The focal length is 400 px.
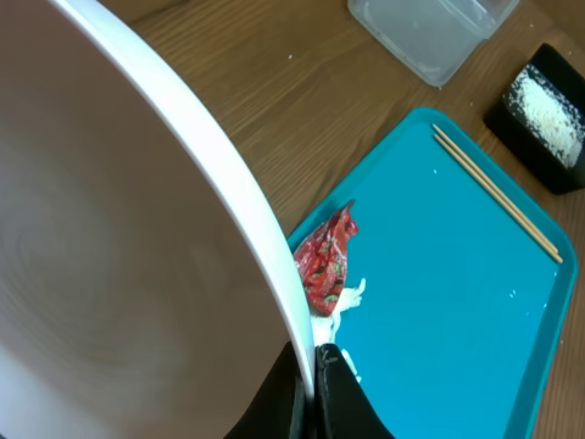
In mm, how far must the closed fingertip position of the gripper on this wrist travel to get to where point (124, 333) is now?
98

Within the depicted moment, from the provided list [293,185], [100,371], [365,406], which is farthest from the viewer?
[293,185]

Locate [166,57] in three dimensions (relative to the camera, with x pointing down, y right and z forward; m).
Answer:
(-0.167, -0.130, 0.415)

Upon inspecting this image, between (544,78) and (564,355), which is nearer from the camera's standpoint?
(564,355)

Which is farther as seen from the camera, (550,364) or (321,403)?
(550,364)

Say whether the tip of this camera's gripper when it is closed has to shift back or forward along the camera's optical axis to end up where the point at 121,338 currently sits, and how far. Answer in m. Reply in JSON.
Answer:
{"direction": "forward", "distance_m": 0.068}

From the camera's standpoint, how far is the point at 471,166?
521 millimetres

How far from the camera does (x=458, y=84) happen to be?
0.599 metres

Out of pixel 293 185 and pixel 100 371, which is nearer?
pixel 100 371

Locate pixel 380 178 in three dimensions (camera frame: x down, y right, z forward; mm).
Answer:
(-47, 103, 455)

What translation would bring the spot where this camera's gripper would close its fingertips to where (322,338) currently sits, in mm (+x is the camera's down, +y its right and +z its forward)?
(61, 20, 219)

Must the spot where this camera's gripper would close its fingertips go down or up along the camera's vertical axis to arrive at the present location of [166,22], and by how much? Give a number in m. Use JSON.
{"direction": "up", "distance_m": 0.247}

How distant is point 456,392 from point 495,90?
48.9 centimetres

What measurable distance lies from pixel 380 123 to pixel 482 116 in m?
0.201

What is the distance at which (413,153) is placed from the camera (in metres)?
0.493

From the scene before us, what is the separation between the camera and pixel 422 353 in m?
0.381

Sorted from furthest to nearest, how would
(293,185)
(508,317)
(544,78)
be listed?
(544,78), (508,317), (293,185)

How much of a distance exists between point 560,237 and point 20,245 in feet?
1.951

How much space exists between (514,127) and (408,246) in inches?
11.00

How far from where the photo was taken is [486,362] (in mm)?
405

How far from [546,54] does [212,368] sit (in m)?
0.803

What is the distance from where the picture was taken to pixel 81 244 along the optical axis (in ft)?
0.498

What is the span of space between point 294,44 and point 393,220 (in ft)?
0.830

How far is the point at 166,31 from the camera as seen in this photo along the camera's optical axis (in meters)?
0.429

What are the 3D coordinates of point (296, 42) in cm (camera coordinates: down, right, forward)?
(-22.4, 0.6, 49.9)

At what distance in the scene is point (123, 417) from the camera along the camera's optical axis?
162 millimetres

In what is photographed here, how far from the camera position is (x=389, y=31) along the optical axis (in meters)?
0.551
